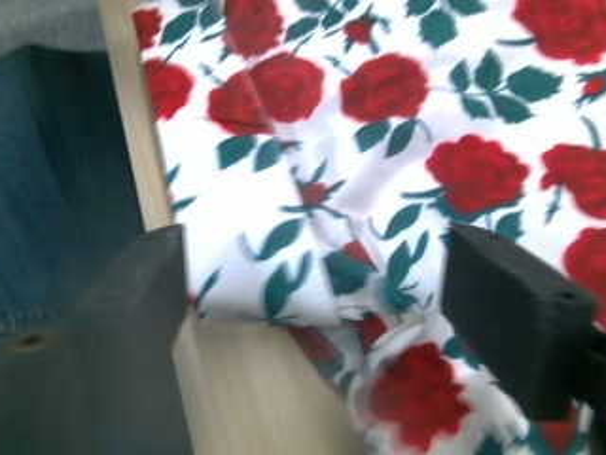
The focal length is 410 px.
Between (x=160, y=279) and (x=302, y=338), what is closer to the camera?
(x=160, y=279)

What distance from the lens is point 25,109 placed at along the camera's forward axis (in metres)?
0.25

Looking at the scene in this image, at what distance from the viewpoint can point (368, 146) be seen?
151 millimetres

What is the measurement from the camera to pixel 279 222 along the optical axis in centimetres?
14.0

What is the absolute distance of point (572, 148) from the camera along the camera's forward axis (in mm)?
149

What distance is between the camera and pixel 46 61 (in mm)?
259

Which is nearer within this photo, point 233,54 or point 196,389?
point 196,389

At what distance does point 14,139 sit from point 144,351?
24.6 centimetres

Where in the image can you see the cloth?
(324, 285)

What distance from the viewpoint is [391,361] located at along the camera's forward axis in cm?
12.1

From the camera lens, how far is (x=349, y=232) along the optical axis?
14.5 centimetres

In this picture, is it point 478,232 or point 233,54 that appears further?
point 233,54

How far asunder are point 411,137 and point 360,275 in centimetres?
5.5

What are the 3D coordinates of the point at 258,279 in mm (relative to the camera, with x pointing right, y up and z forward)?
(-15, -17, 134)

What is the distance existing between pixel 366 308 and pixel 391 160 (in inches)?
2.14

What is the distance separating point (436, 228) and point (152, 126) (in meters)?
0.12

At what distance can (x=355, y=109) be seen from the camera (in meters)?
0.16

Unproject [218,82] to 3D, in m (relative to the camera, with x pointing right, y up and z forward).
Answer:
(-0.036, 0.061, 0.172)
